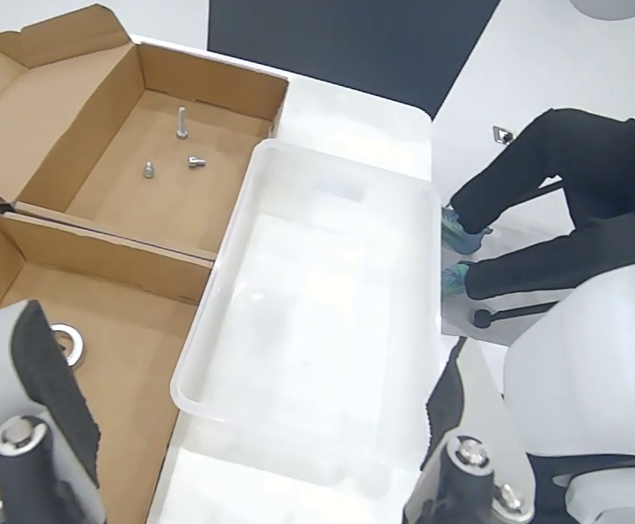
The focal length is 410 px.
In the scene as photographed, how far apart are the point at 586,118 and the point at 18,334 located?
4.575 feet

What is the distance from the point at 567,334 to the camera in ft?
1.389

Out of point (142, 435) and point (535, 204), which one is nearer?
point (142, 435)

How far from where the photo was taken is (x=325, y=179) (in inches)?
18.29

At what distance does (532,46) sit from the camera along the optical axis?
115.28 inches

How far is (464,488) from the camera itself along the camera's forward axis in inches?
2.88

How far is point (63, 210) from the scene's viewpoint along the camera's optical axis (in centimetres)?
43.3

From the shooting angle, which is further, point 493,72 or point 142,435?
point 493,72

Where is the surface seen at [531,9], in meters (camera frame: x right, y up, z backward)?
(1.553, 1.833, -3.343)

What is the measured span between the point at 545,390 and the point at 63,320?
1.610ft

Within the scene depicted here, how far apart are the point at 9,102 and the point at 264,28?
2.993ft

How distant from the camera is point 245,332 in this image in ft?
1.317

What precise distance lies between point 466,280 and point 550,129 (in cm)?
44.7

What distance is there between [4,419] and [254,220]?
0.433 meters

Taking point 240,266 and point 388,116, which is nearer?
point 240,266

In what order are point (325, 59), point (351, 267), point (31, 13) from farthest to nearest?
point (31, 13) → point (325, 59) → point (351, 267)

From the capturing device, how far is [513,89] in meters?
2.502

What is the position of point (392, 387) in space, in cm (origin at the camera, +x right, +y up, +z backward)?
(7.6, -12.7, -40.9)

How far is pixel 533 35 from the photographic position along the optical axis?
3.049m

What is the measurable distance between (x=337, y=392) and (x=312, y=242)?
18.7cm

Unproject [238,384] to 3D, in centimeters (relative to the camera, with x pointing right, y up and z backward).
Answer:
(-7.3, -11.5, -36.6)

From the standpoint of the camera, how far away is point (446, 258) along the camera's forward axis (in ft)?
5.151

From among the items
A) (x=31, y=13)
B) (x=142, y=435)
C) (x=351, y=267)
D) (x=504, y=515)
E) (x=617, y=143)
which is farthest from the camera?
(x=31, y=13)
